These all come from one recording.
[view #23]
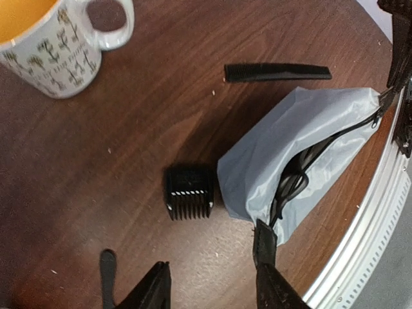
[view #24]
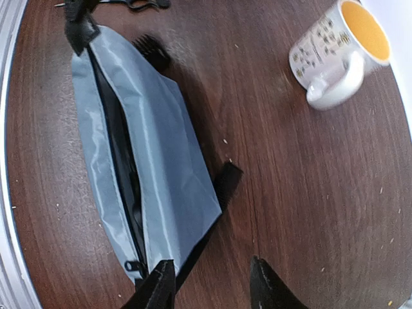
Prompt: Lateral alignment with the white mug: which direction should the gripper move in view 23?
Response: left

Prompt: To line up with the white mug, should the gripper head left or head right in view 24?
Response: right

